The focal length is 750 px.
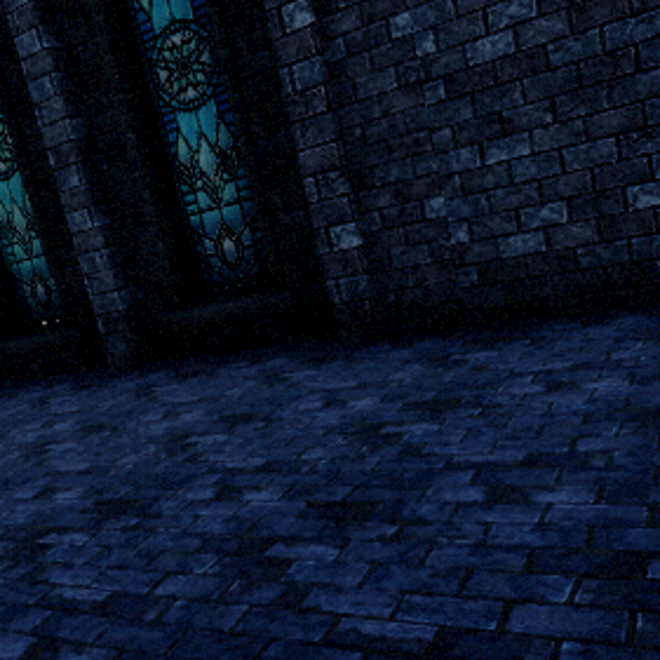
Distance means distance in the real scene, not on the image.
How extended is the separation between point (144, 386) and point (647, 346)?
4529mm

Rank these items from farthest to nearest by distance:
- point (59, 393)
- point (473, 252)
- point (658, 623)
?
point (59, 393) → point (473, 252) → point (658, 623)

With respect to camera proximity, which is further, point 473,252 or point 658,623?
point 473,252

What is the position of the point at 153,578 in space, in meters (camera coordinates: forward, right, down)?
(3.28, -0.81, 1.14)

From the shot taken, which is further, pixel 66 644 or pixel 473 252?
pixel 473 252

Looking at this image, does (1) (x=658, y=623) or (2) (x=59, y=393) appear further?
(2) (x=59, y=393)

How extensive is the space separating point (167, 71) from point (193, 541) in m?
5.85

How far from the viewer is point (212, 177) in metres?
8.07

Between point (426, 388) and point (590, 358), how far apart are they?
1.04m

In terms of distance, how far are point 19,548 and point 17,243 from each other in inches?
255

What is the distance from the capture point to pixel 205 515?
3894 mm

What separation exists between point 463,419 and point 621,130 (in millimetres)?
2844

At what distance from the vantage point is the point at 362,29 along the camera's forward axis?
665cm

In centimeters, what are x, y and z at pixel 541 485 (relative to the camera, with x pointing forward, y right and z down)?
(353, 91, 71)

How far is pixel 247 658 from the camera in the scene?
257cm

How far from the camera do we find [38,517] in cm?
434

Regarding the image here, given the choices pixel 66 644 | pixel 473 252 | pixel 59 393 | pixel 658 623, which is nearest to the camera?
pixel 658 623

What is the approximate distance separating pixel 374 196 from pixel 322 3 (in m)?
1.68

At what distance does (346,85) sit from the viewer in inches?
269

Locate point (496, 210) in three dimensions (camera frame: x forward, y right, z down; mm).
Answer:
(6622, 1300, -957)

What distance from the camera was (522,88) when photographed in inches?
249

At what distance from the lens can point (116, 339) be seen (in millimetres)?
8537

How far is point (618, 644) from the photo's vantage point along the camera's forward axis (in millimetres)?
2360
